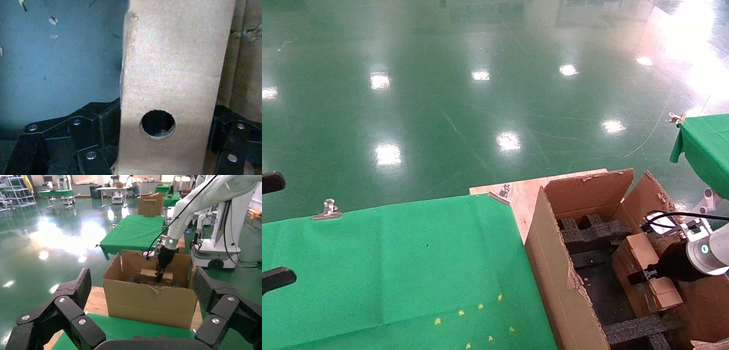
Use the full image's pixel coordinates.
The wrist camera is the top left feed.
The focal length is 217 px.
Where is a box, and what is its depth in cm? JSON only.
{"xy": [172, 80], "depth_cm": 11.8}
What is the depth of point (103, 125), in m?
0.12
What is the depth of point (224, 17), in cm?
11.1
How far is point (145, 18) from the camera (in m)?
0.11
